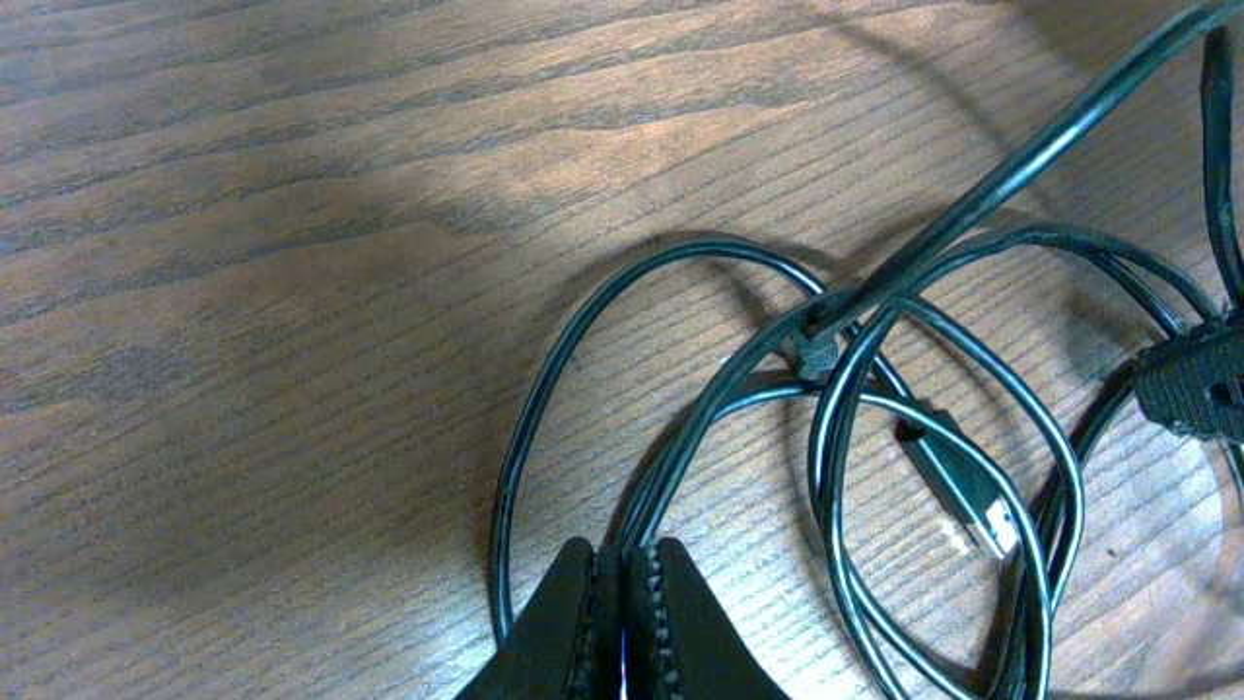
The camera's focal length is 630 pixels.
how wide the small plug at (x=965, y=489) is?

0.013 metres or so.

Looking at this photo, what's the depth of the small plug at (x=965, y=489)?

Roughly 0.164 metres.

